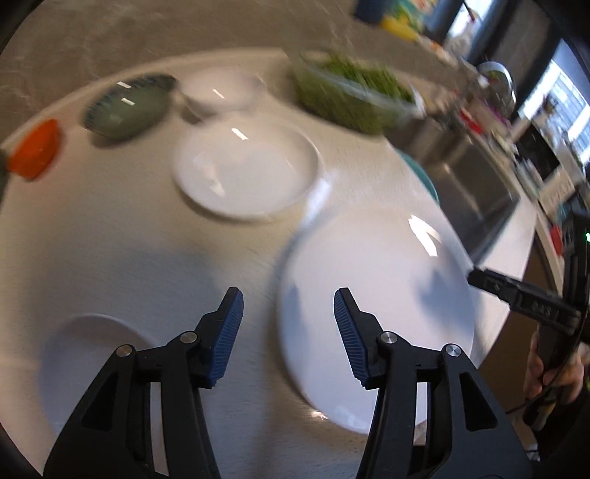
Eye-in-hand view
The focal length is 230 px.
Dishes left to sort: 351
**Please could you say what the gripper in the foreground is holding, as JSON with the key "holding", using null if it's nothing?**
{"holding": null}

**How far off is the large white plate seen at (x=376, y=306) from whoever took this picture?**
~18.6 centimeters

**Checking: how far is the green patterned bowl seen at (x=125, y=107) from my camera right now?**
~23.2 centimeters

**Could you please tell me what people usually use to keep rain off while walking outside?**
An umbrella

**What distance is the white deep plate seen at (x=247, y=170) from the camera at?**
~23.0 centimeters

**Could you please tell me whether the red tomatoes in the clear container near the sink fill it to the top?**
The clear container near the sink actually holds something green and leafy, not red tomatoes.

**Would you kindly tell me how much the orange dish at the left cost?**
I'm afraid the photo can't show what the orange dish cost.

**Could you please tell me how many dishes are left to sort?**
351 dishes

